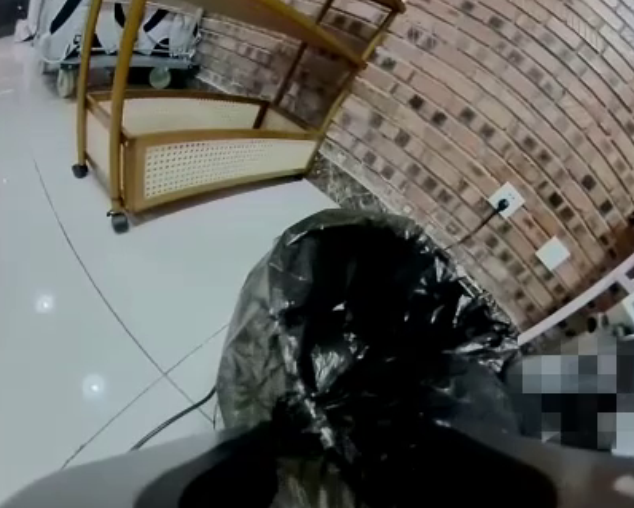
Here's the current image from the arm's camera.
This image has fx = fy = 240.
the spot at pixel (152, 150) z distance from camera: 38.9 cm.
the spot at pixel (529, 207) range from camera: 60.9 cm.
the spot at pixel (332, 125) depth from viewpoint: 87.4 cm.
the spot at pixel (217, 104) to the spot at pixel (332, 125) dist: 39.6 cm.
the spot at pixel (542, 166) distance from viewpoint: 55.7 cm.
